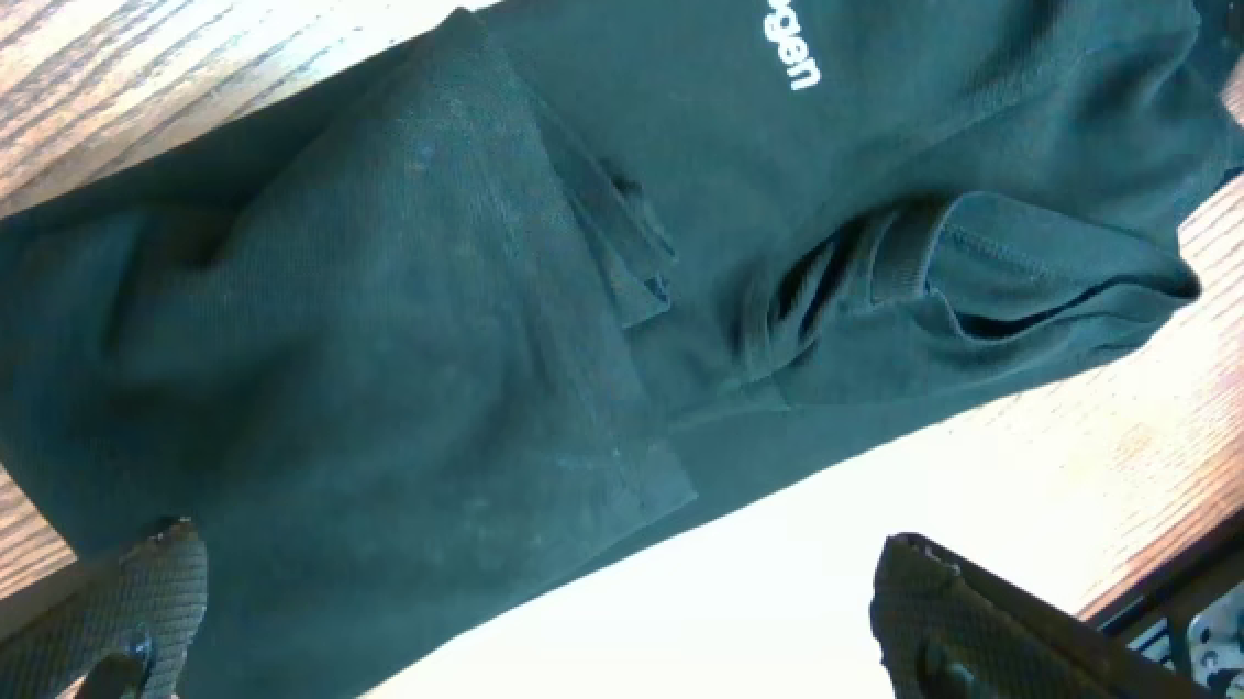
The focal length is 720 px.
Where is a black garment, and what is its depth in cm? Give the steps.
Pixel: (748, 203)
Edge pixels: (44, 513), (1196, 4)
Apparent span = √((1196 - 44)² + (513 - 4)²) = 1259 px
Actual span ≈ 42.1 cm
Distance = focal length · actual span / apparent span = 720 · 42.1 / 1259 = 24.1 cm
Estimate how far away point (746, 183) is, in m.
0.241
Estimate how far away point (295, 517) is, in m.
0.204
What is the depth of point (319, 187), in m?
0.182
